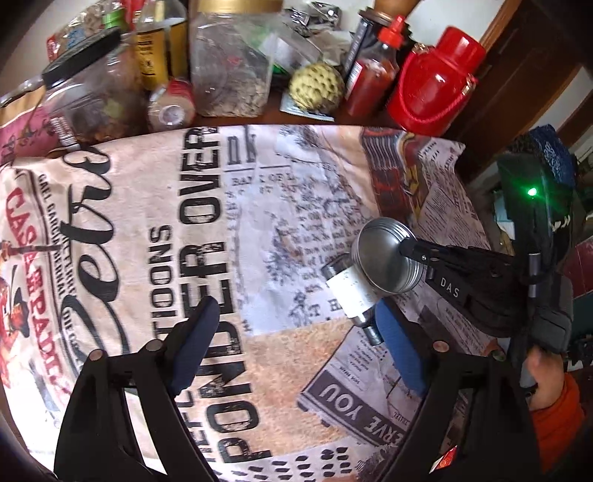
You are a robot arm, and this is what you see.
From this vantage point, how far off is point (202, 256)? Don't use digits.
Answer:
Seventeen centimetres
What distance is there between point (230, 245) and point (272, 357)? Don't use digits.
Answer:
Ten centimetres
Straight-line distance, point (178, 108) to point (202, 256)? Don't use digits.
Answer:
Seventeen centimetres
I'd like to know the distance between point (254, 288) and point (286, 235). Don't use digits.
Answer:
Five centimetres
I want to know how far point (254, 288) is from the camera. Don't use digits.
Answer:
Seventeen centimetres
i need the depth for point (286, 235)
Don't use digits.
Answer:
Twenty centimetres
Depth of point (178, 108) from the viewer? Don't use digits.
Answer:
Nineteen centimetres
